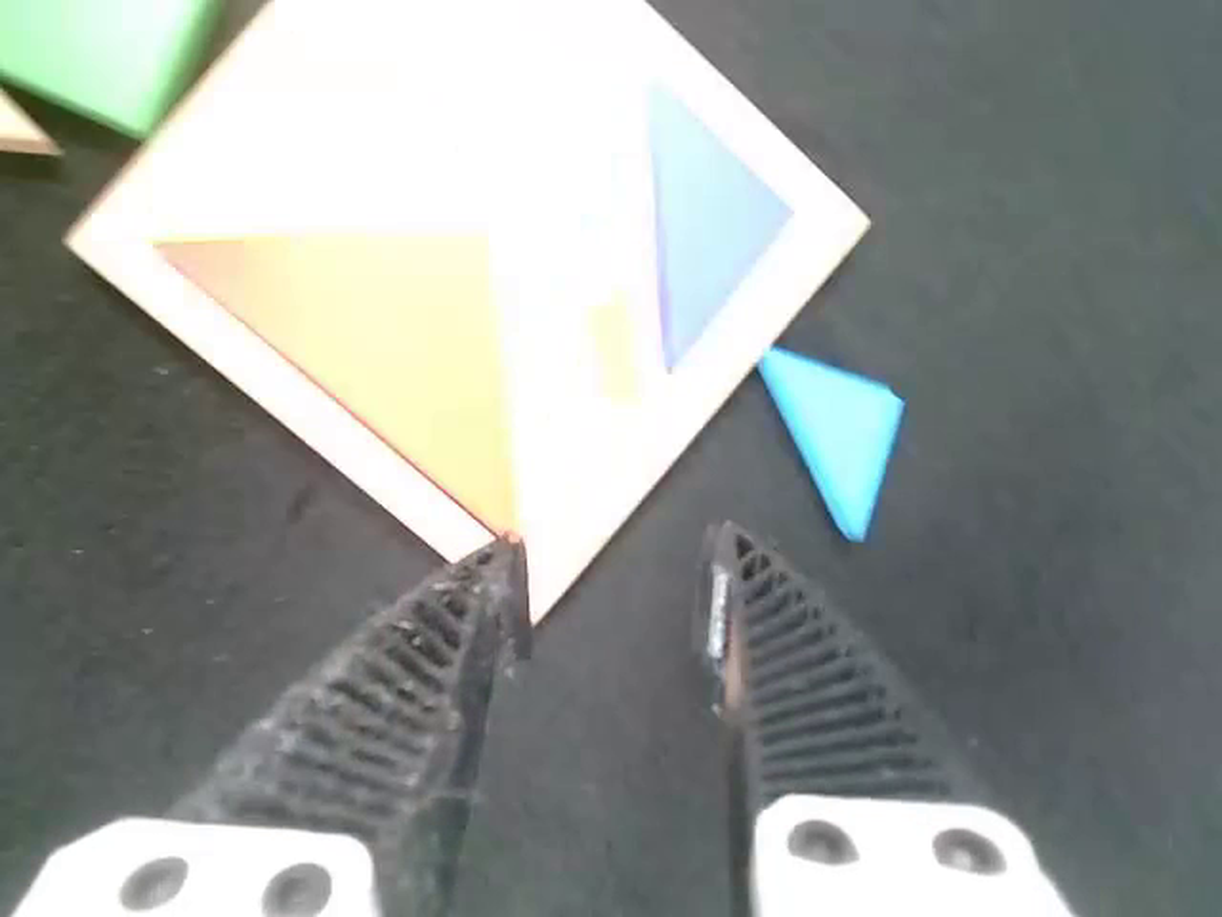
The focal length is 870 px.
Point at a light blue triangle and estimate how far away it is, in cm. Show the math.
Position in the image: (841, 430)
Opposite edges: (798, 453), (902, 401)
Size in the image = sqrt((902 - 798)^2 + (453 - 401)^2) = 116 px
Actual size: about 2.7 cm
Depth = focal length * actual size / size in the image = 870 * 2.7 / 116 = 20.2 cm
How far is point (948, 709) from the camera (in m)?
0.211
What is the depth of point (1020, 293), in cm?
21.5
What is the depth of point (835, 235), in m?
0.205
